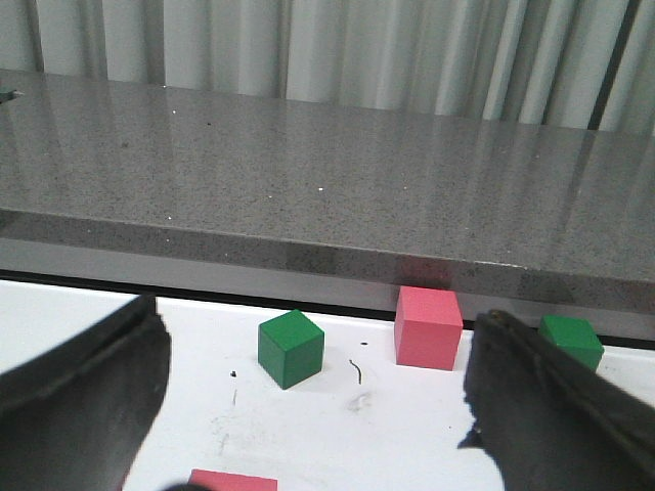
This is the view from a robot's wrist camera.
To fit around the green cube at pixel (292, 342), the fingers should spread 7.2 cm.
By my estimate, the green cube at pixel (292, 342) is 47.9 cm from the camera.
